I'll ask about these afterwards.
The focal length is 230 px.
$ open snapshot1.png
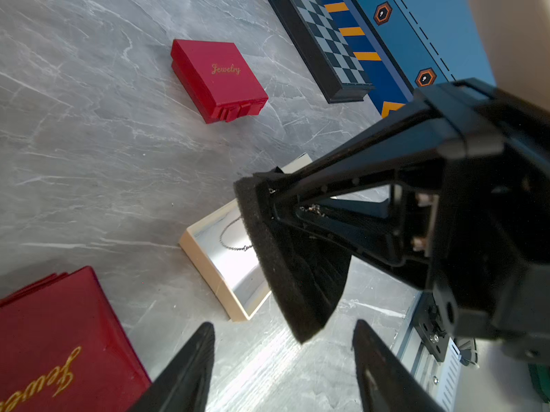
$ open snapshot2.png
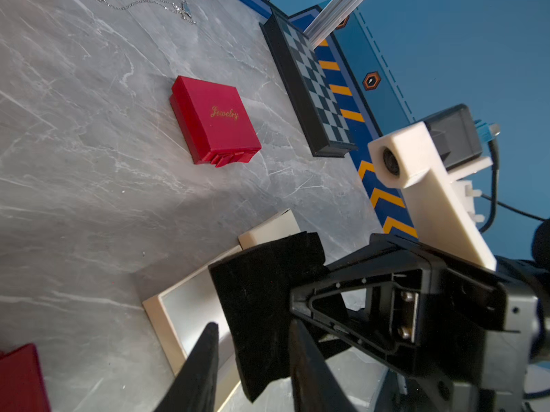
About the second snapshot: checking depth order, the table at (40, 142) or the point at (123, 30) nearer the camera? Looks like the table at (40, 142).
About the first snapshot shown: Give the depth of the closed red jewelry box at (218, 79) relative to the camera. The camera is 26.4 centimeters from the closed red jewelry box at (218, 79).
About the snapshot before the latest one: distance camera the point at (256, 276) It's roughly 24.1 centimeters from the lens.
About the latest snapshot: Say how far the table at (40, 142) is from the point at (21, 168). Somewhere around 2.3 centimeters.
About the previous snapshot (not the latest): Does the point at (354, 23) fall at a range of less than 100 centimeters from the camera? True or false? true
